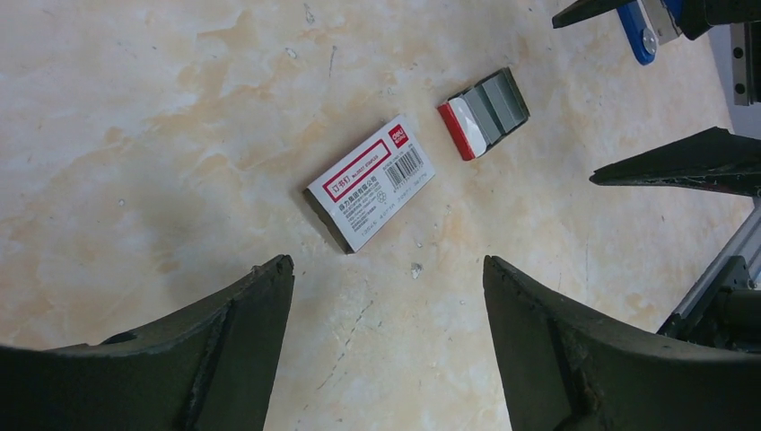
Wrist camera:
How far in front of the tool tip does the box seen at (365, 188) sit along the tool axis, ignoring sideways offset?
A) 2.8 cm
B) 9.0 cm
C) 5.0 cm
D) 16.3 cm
C
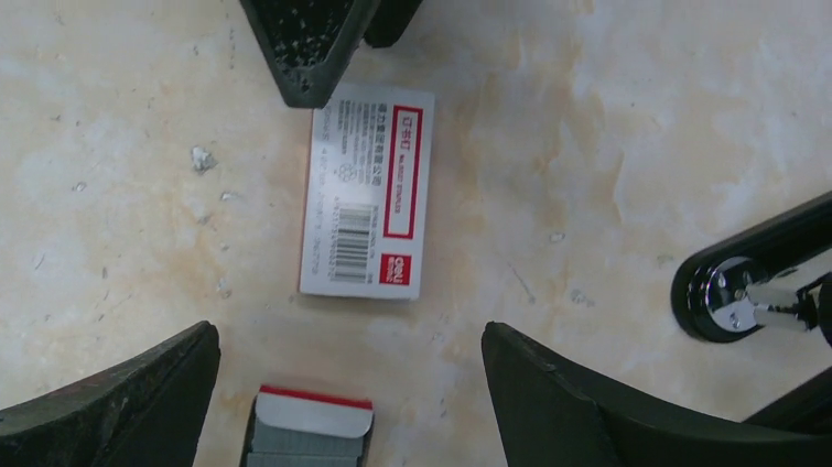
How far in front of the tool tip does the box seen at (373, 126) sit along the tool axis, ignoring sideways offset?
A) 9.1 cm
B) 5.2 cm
B
